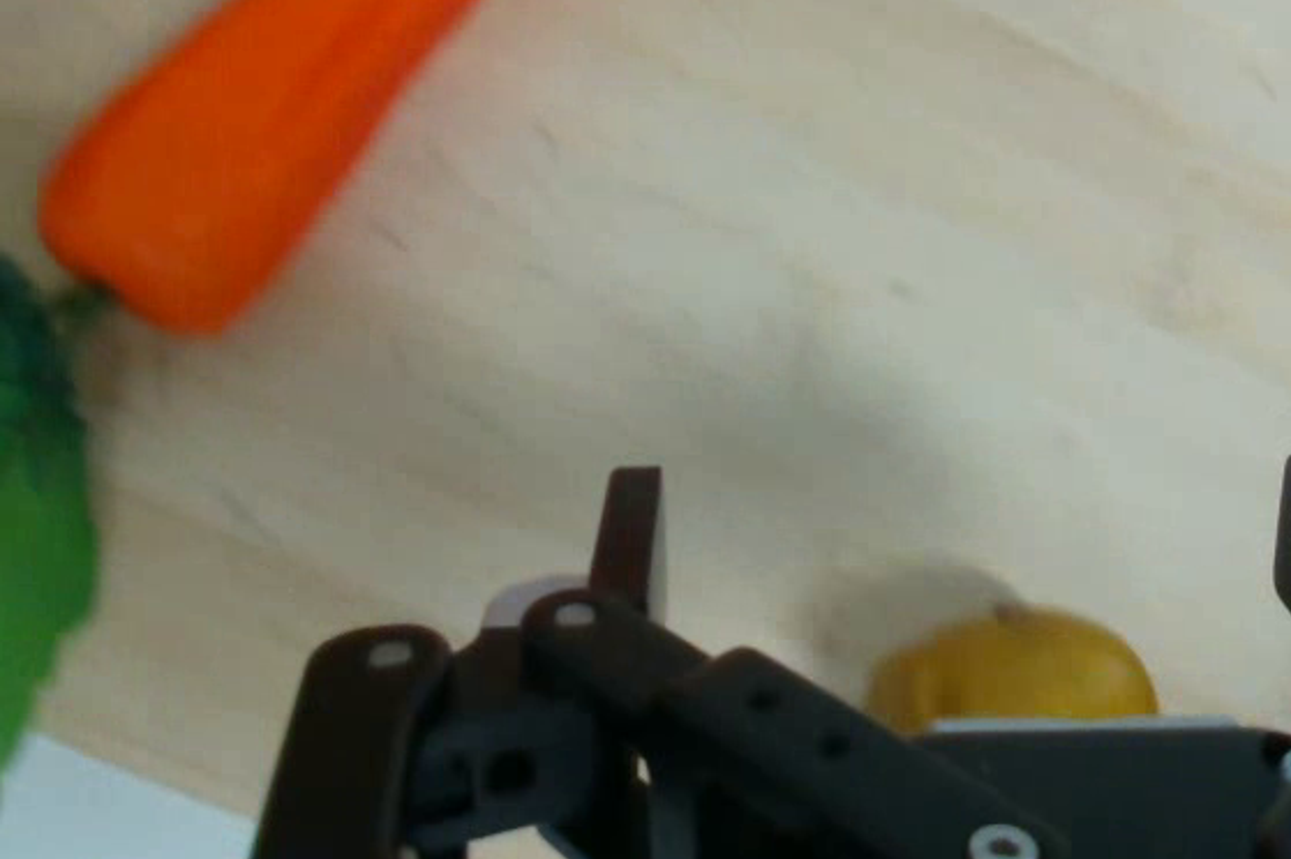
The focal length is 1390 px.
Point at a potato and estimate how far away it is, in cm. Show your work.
Location: (1010, 668)
Endpoints: (871, 675), (1136, 655)
Size in the image = √((1136 - 871)² + (675 - 655)²) = 266 px
Physical size ≈ 4.8 cm
Depth = focal length × physical size / size in the image = 1390 × 4.8 / 266 = 25.1 cm
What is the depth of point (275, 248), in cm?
25.6
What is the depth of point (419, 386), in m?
0.275
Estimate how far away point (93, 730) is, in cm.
25.1
